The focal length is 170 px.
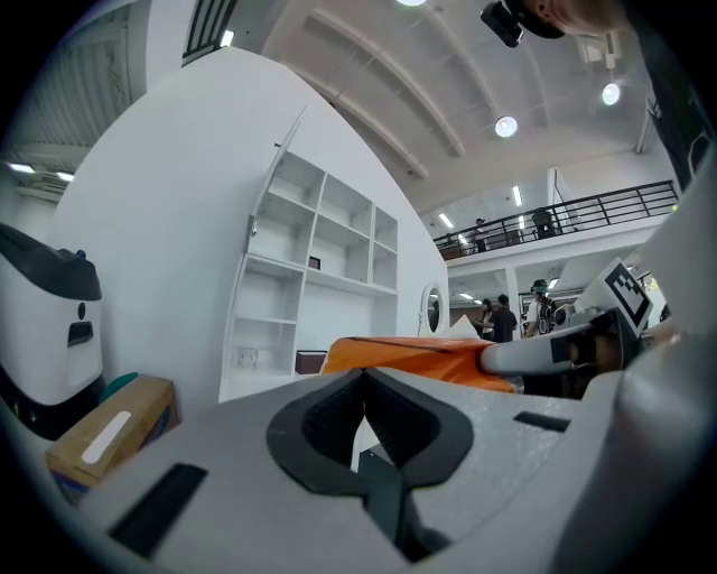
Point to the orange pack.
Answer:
(416, 358)

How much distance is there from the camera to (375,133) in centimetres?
319.2

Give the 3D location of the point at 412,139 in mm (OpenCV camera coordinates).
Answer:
(1274, -3529, 3250)

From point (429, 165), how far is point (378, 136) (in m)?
1.620

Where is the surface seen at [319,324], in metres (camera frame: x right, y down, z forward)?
(-0.252, 0.247, 1.030)

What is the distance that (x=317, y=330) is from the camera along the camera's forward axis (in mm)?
1012

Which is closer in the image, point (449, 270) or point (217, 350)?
point (217, 350)

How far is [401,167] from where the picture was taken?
4.084 m

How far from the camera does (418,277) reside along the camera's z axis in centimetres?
191.5

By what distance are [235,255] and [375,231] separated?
1.090 m

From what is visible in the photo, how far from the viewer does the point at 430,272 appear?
2.159 meters

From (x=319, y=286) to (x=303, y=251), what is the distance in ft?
0.956

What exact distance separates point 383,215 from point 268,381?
128.0 cm

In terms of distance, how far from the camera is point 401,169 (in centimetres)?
416.5

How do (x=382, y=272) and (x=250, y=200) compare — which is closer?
(x=250, y=200)

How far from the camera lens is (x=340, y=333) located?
1118mm

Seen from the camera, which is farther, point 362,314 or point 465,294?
point 465,294

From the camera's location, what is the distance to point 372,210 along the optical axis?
1.146m
